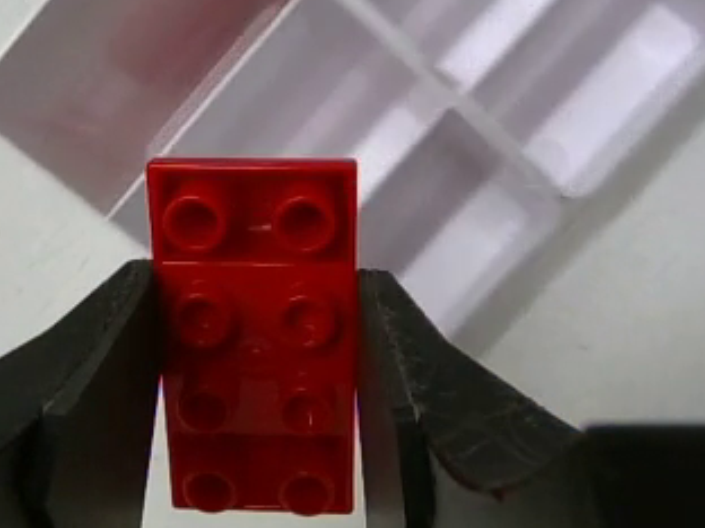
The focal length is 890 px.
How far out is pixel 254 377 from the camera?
0.145m

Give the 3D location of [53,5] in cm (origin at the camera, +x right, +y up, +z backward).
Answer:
(-8.3, 7.2, -23.6)

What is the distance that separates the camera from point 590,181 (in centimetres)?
28.6

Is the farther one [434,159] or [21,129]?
[434,159]

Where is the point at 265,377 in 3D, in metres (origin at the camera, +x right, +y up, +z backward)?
(-0.014, -0.018, -0.145)

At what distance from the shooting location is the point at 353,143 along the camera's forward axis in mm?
356

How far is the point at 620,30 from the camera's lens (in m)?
0.346

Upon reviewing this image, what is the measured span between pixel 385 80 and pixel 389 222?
57mm

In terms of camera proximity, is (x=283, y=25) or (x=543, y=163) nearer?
(x=283, y=25)

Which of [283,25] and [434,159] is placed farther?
[434,159]

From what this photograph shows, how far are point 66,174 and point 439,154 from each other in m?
0.153

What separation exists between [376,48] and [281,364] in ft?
0.705

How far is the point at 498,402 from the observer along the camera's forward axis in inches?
3.53

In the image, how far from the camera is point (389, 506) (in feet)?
0.306

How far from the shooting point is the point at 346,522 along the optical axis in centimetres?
36.1

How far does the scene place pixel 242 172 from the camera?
0.450 ft

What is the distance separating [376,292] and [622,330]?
0.244m
